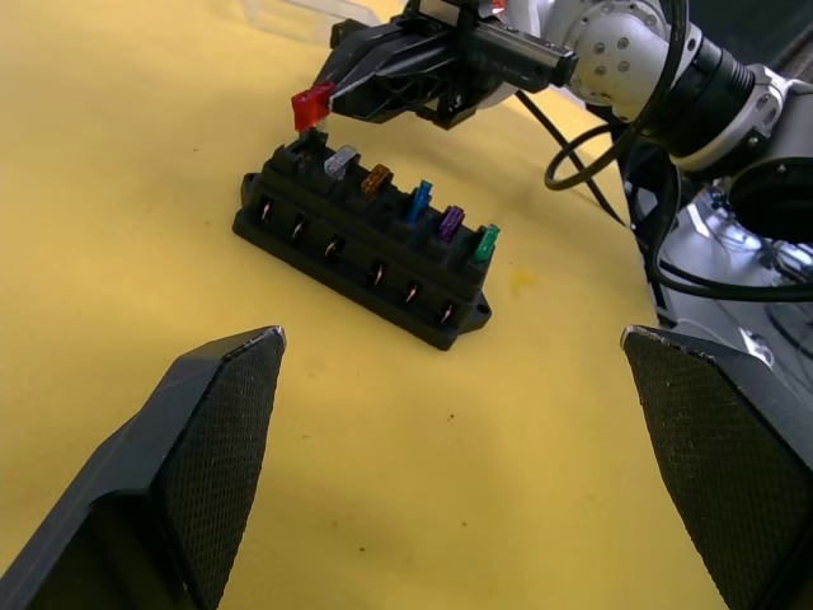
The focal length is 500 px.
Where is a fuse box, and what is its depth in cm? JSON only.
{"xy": [362, 242], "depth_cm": 18.0}
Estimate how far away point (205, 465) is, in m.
0.066
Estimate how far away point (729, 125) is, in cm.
28.0
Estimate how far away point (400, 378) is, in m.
0.181
